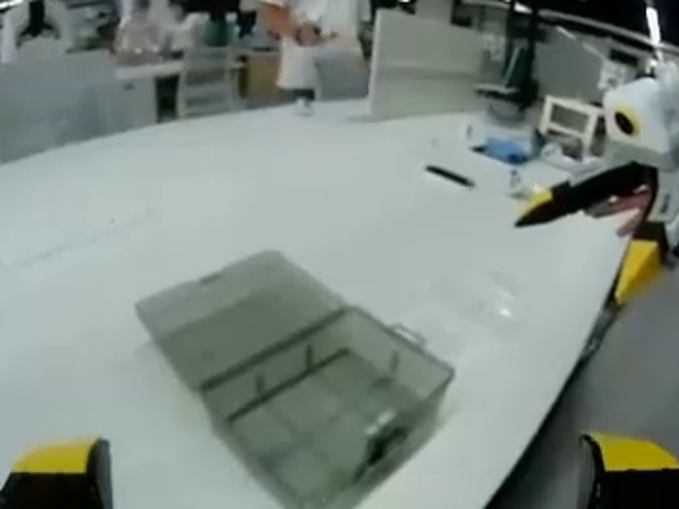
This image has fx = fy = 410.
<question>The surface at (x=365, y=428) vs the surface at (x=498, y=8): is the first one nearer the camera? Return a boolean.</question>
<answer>True</answer>
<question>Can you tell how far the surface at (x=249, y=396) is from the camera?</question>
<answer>30.9 centimetres</answer>
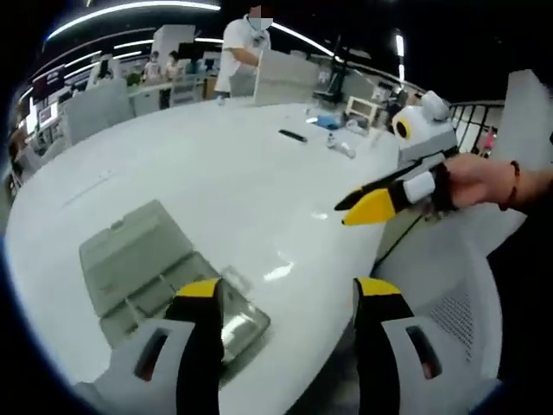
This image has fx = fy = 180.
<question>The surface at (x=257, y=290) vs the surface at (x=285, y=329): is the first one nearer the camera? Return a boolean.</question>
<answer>False</answer>
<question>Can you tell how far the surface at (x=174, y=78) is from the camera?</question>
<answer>196.5 centimetres</answer>
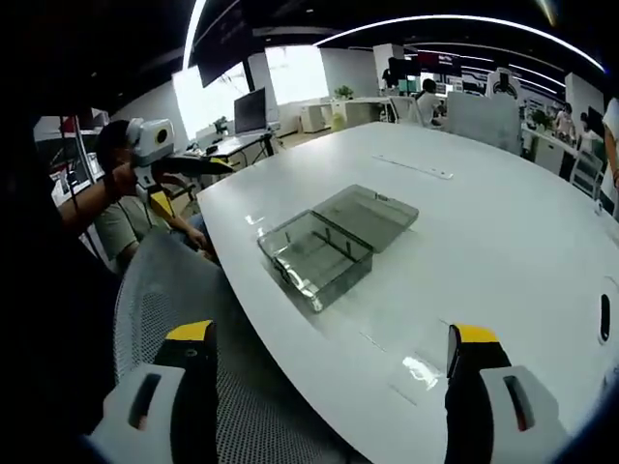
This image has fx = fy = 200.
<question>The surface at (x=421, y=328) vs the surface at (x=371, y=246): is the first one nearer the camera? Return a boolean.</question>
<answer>True</answer>
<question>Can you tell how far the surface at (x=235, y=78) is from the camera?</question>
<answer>304.7 centimetres</answer>
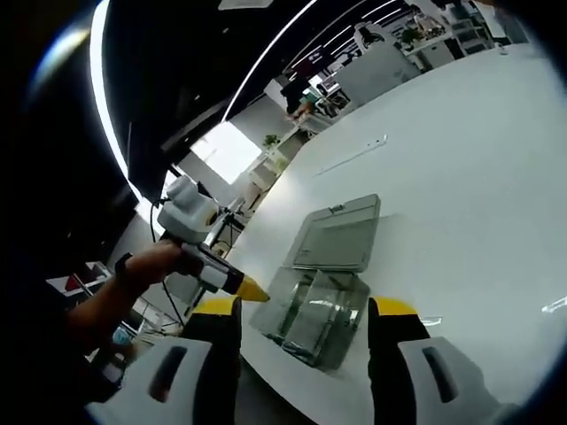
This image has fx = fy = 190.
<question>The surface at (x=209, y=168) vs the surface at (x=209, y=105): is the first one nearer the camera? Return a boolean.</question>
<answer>False</answer>
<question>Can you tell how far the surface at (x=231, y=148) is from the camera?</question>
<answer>482.4 centimetres</answer>
